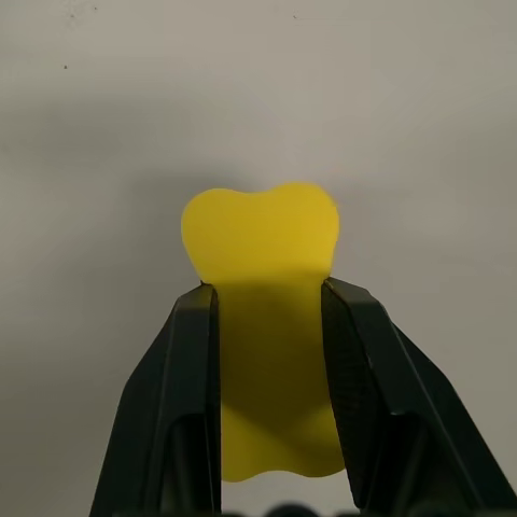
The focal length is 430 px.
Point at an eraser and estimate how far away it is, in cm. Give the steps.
Position in the image: (260, 247)
Edge pixels: (258, 192), (275, 470)
Size in pixels = √((275 − 258)² + (470 − 192)²) = 279 px
Real size ≈ 6.0 cm
Distance from the camera = focal length × real size / size in pixels = 430 × 6.0 / 279 = 9.2 cm
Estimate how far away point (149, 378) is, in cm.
6.8
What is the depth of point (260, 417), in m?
0.089
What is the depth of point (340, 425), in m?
0.079
